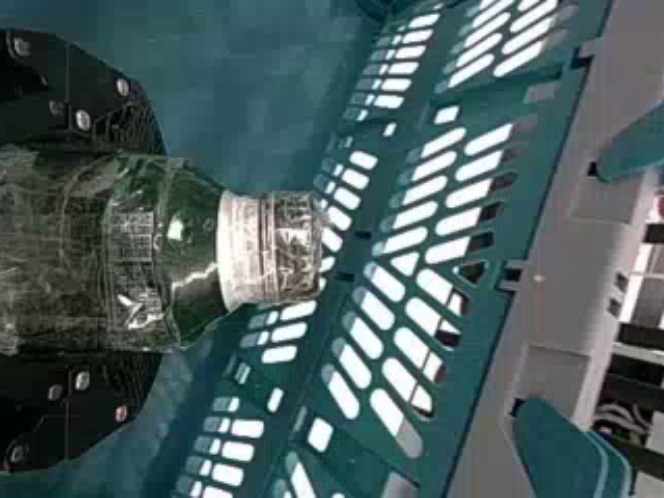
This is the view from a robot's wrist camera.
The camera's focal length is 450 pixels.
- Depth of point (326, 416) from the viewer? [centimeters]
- 20.2 centimeters
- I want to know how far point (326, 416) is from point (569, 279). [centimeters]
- 11.8 centimeters
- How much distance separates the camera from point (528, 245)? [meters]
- 0.158 meters
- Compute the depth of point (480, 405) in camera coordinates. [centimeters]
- 14.4 centimeters
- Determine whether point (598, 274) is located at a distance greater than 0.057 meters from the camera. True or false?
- true
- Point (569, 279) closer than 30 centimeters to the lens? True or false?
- true
